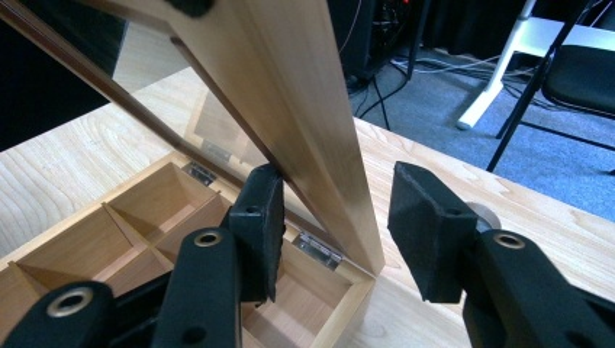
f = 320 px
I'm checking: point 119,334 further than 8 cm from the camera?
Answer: No
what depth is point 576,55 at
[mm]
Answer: It's roughly 981 mm from the lens.
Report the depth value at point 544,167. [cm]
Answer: 126.4 cm from the camera.
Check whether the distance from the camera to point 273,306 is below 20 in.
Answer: Yes
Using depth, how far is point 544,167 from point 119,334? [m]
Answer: It comes to 1.564 m.
